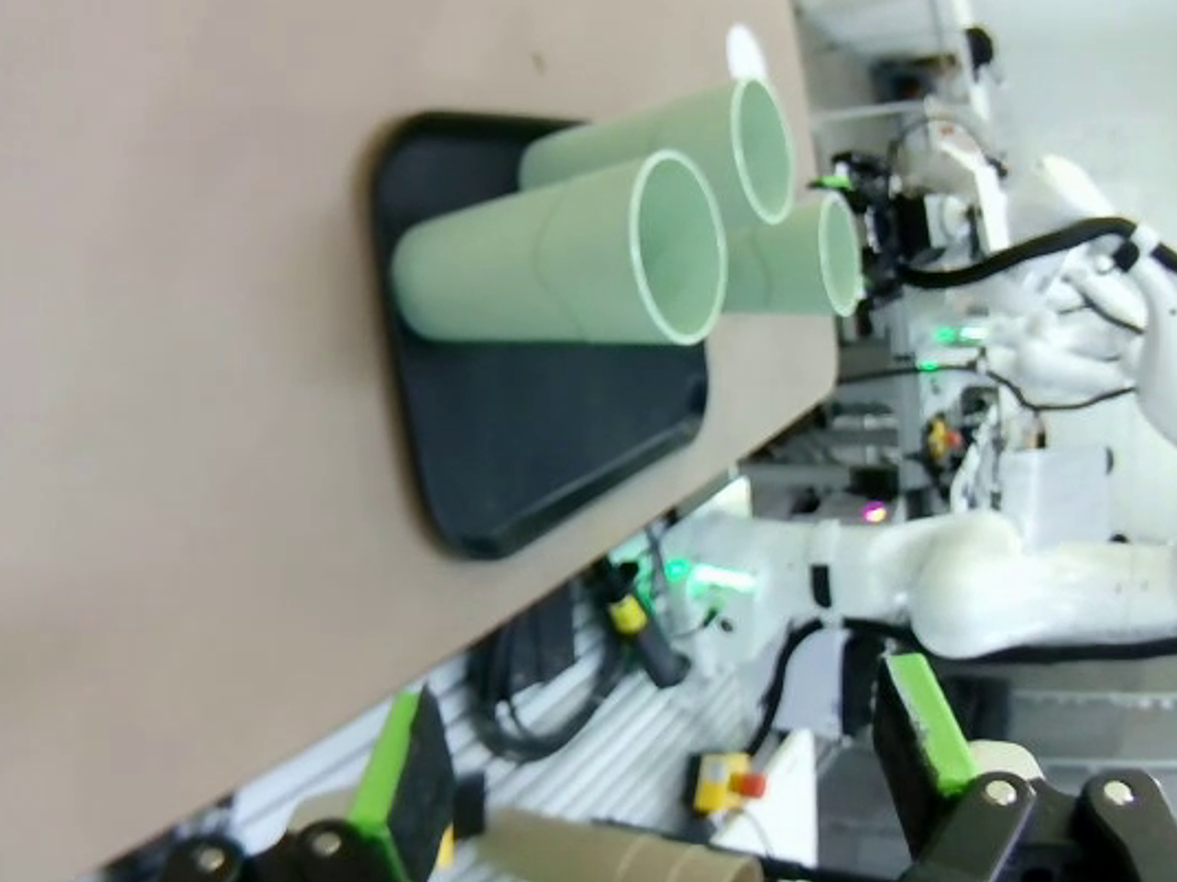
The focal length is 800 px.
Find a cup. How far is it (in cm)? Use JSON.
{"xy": [606, 256], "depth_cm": 32.6}
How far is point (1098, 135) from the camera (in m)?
3.487
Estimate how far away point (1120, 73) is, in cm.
334.6
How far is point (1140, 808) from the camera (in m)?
0.087
